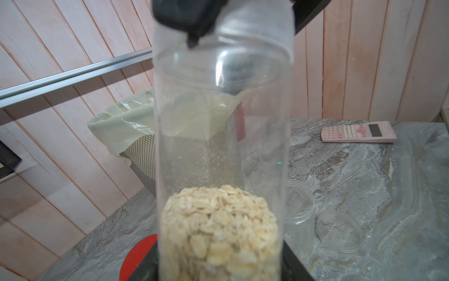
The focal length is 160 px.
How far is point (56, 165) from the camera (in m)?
0.44
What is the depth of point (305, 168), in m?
0.42
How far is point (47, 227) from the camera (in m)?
0.44
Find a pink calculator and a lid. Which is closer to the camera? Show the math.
Pink calculator: pixel (373, 132), depth ~ 42.0 cm
Lid: pixel (339, 230), depth ~ 27.9 cm
Compare the depths: 27.9 < 42.0
Closer: lid
